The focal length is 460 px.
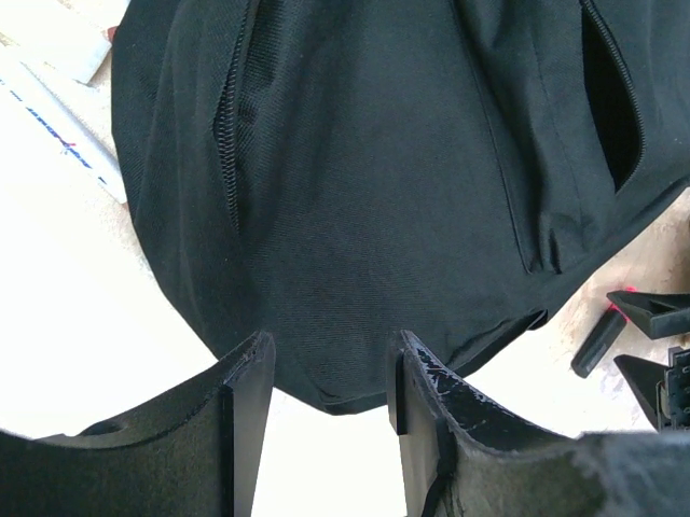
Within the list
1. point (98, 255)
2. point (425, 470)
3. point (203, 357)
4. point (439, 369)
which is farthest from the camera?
point (203, 357)

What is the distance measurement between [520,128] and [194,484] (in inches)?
9.31

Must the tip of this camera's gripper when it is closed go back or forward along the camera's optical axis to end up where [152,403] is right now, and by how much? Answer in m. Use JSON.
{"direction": "back", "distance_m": 0.060}

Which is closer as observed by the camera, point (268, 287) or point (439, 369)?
point (439, 369)

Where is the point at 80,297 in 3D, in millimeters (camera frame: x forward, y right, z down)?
(222, -125, 19)

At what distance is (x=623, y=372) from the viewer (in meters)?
0.429

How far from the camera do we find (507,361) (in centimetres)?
39.0

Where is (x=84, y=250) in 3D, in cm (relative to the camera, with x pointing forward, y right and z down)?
(22.0, -12.2, -0.4)

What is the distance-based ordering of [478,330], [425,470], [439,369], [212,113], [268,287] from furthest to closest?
[478,330]
[268,287]
[212,113]
[439,369]
[425,470]

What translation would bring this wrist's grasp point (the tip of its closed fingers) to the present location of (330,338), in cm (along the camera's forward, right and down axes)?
(7.9, -0.4, 1.3)

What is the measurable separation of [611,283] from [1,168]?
1.626 ft

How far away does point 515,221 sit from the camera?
28.0 centimetres

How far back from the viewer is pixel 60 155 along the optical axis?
0.210 m

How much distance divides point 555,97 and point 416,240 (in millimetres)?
102

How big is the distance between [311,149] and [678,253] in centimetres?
51.7

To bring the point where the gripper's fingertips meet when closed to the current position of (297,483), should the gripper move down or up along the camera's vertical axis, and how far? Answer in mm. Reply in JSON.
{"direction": "down", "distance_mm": 119}

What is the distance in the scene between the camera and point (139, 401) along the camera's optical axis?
242 mm

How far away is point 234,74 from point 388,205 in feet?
0.396

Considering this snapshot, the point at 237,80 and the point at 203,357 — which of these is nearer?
the point at 237,80

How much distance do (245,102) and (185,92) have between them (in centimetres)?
2.1

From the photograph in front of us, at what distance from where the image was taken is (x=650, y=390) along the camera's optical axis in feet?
1.310

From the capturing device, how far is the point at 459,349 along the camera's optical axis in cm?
31.5

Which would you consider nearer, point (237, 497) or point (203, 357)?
point (237, 497)

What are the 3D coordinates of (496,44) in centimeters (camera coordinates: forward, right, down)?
(22.8, 7.6, -10.7)

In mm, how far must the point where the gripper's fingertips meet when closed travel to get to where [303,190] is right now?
87

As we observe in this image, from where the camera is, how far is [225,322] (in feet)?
0.593

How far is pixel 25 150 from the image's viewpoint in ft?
0.667
